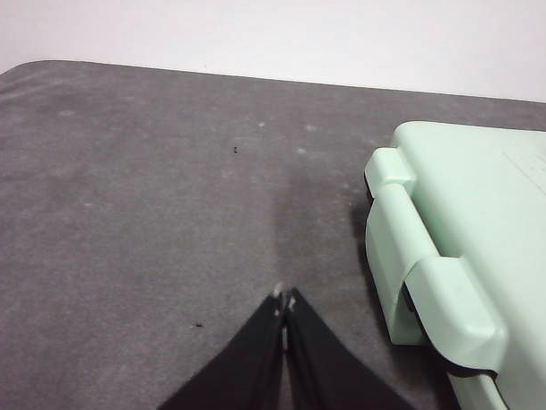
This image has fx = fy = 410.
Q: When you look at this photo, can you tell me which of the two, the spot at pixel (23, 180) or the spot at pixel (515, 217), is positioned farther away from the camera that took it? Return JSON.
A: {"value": "spot at pixel (23, 180)"}
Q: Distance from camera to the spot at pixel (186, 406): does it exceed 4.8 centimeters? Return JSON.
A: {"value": true}
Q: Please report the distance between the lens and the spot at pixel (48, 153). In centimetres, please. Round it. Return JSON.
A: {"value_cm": 41}
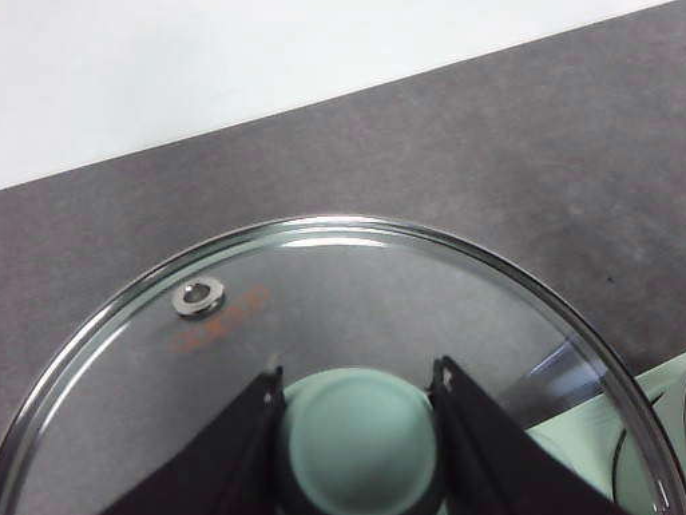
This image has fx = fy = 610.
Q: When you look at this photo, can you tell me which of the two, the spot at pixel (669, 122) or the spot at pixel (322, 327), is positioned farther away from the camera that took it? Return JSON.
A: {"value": "spot at pixel (669, 122)"}
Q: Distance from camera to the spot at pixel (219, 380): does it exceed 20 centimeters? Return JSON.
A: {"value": false}
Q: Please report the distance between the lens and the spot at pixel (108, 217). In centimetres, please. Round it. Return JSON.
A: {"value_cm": 52}
